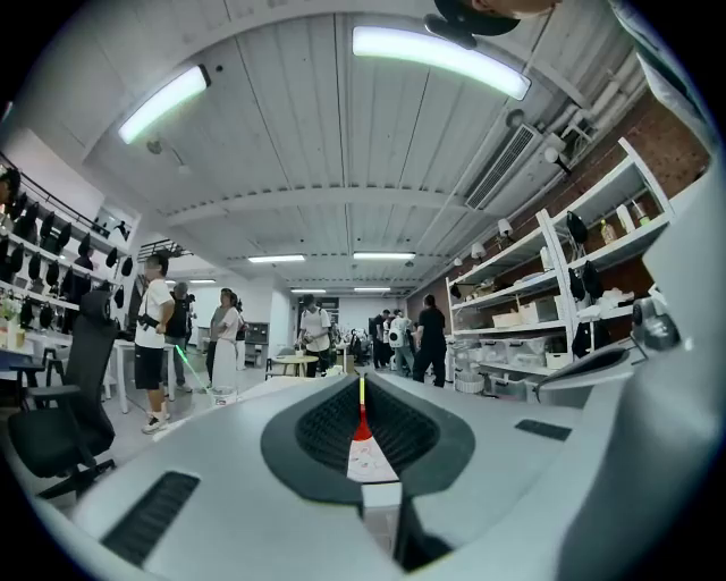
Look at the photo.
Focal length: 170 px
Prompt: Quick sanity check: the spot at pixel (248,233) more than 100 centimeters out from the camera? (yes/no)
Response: Yes.

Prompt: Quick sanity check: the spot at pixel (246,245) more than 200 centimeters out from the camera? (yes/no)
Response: Yes.

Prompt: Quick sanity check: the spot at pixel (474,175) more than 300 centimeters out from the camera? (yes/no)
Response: No.

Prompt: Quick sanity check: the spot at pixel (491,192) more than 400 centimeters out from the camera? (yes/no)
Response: No.

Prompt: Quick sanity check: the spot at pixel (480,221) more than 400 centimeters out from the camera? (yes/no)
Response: No.

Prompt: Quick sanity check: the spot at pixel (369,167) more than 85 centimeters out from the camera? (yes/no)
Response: Yes.

